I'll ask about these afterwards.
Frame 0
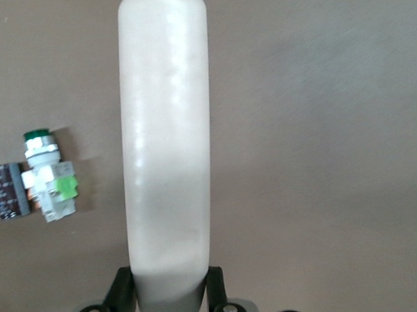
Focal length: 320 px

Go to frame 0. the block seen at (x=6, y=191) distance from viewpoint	0.29 meters
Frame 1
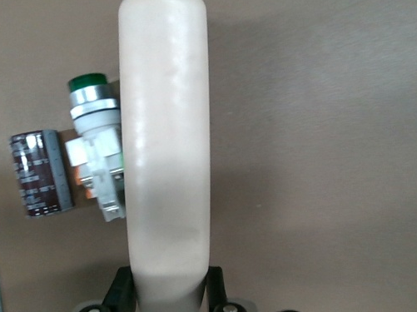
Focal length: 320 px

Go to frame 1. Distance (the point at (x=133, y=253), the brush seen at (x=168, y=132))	0.05 meters
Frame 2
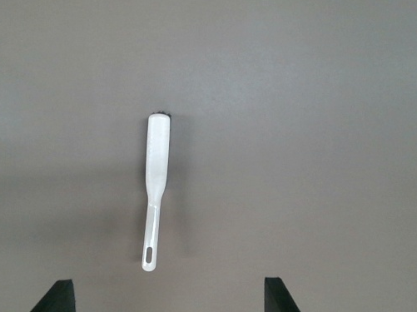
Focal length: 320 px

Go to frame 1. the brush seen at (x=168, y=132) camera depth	0.12 meters
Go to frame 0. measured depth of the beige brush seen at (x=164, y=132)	0.13 meters
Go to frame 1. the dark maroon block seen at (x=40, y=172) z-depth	0.18 meters
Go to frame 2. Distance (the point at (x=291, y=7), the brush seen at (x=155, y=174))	0.39 meters
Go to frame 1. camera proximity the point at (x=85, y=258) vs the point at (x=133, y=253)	the point at (x=133, y=253)
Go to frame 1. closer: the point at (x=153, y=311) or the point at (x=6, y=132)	the point at (x=153, y=311)
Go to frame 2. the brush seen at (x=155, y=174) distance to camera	0.57 meters
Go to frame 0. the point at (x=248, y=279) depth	0.29 meters
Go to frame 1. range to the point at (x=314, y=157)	0.18 meters
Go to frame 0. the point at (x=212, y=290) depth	0.13 meters
